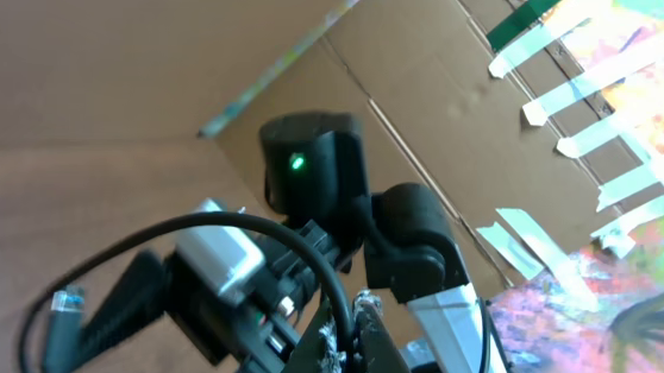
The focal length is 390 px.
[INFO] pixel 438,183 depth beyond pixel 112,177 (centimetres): 18.1
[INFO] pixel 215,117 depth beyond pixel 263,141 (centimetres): 84.4
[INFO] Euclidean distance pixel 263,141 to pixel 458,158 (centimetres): 78.1
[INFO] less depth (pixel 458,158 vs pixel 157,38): pixel 157,38
